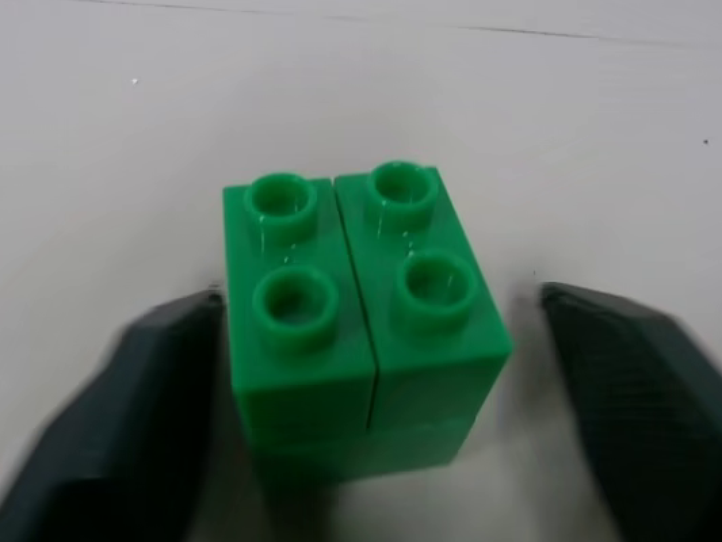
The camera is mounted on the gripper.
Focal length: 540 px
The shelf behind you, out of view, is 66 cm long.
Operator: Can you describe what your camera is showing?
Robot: Green toy building bricks are stacked on a pale surface, with dark, blurry gripper fingers on either side.
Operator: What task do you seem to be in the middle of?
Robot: Picking up or stacking toy bricks
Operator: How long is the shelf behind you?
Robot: The shelf behind me is 66 cm long.
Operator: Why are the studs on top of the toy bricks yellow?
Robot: They aren't yellow; they're green.
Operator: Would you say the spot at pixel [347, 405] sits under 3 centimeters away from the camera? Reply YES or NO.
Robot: NO
